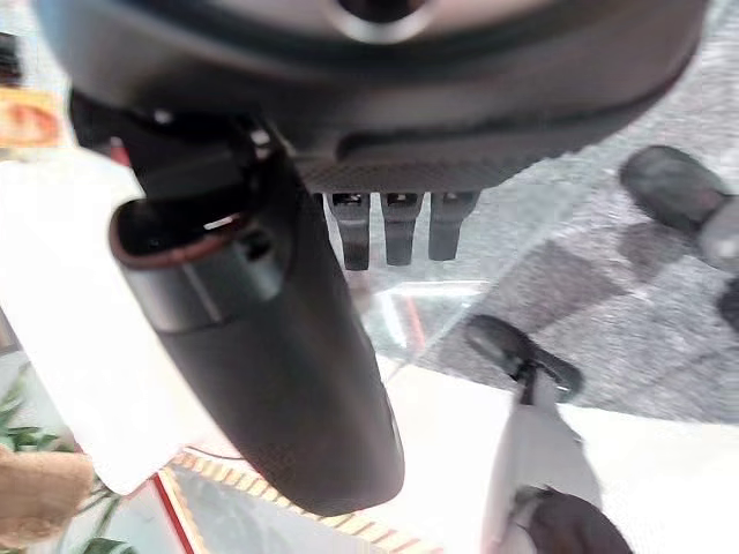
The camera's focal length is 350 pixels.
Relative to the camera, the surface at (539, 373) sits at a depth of 55.2 cm.
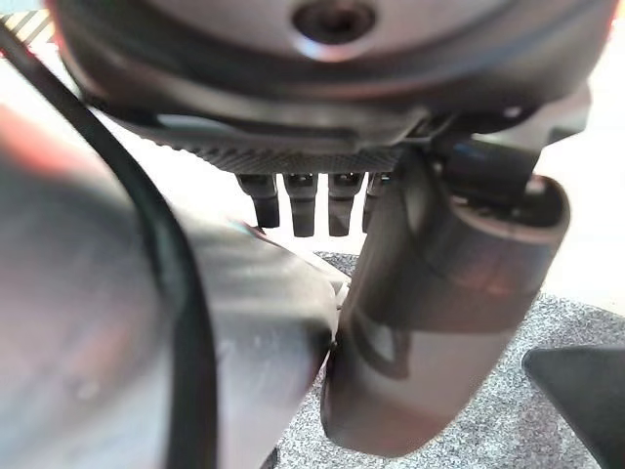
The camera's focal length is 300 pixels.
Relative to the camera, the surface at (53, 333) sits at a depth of 3.9 cm.
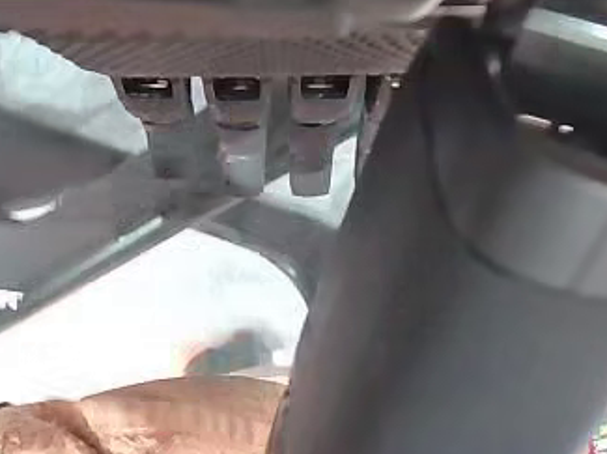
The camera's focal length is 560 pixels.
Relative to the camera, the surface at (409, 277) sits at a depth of 6.9 cm.
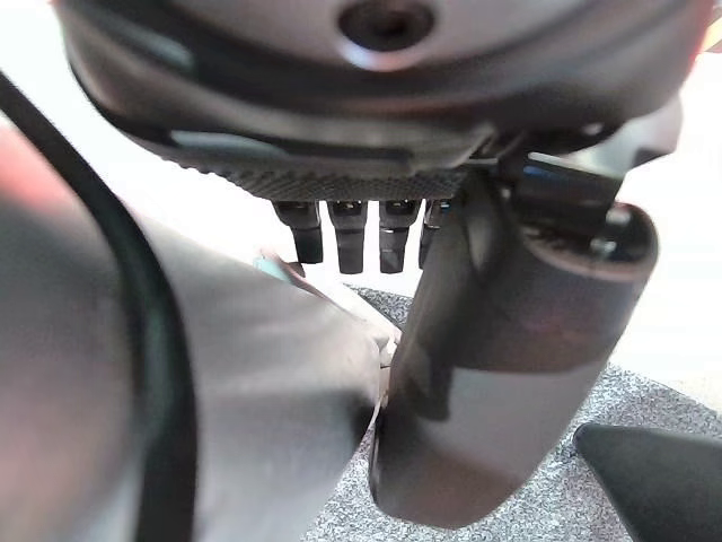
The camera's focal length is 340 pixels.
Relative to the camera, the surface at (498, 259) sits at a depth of 6.2 cm.
